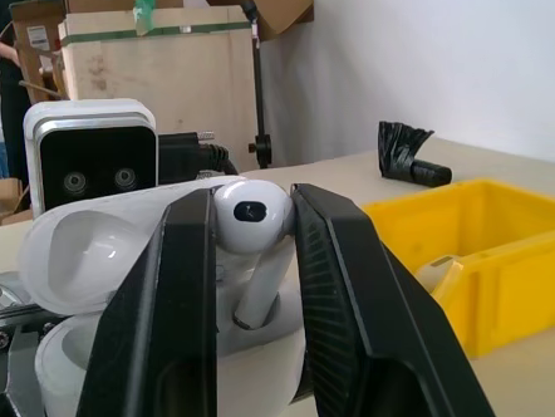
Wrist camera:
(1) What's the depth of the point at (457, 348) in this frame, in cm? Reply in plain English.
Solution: Measured from the camera, the point at (457, 348) is 6.5 cm away.
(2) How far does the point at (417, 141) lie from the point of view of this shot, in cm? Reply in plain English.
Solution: The point at (417, 141) lies at roughly 73.6 cm from the camera.
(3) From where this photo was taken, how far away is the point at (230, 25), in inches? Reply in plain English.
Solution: The point at (230, 25) appears at a camera distance of 39.2 in.
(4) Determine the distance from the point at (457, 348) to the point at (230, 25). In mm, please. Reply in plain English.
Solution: The actual distance between the point at (457, 348) and the point at (230, 25) is close to 1018 mm.
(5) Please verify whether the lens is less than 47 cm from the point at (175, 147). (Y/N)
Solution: Y
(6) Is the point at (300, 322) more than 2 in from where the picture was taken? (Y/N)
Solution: Y
